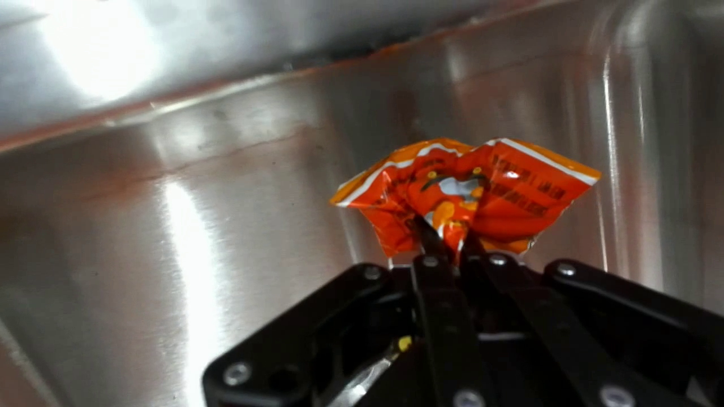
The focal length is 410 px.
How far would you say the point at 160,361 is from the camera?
25.1 centimetres

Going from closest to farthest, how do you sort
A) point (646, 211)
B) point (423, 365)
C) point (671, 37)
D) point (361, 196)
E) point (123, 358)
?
1. point (423, 365)
2. point (361, 196)
3. point (671, 37)
4. point (646, 211)
5. point (123, 358)

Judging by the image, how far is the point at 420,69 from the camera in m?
0.20

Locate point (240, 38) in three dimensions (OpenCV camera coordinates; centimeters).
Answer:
(-5.7, -7.3, 18.8)

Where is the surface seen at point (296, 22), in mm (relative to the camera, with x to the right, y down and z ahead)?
(-31, -80, 188)

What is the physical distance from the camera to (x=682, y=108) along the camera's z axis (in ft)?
0.61

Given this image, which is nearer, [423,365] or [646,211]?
[423,365]

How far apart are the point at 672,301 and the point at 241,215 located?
0.624ft

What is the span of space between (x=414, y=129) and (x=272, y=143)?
2.89 inches

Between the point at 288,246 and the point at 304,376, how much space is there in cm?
15.5

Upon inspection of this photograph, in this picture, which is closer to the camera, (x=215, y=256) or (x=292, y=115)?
(x=292, y=115)

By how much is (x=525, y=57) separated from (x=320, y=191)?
123 mm

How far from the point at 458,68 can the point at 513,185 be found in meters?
0.09

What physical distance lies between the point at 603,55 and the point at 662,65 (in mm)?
25

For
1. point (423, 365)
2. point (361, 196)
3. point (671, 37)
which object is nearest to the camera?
point (423, 365)

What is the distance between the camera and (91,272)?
0.747 feet

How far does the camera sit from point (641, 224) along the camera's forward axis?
0.22 meters

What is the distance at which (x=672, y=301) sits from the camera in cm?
10.3

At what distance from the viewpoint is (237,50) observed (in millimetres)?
190

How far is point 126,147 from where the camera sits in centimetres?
20.5

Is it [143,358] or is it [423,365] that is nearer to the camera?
[423,365]

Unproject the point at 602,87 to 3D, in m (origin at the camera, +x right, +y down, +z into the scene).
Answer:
(0.114, -0.053, 0.199)

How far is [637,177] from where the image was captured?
209 millimetres
